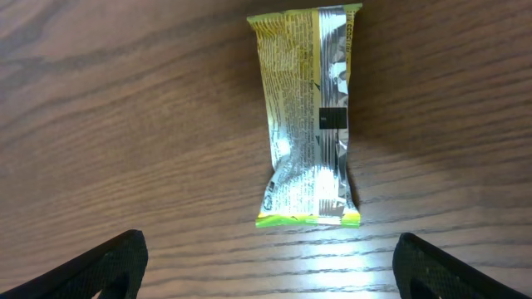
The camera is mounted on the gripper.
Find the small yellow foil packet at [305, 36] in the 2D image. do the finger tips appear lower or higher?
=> Lower
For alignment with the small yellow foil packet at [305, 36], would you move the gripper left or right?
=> Right
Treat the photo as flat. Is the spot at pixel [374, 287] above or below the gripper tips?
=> Below
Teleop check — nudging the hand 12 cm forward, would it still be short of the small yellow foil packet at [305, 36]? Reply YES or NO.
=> NO
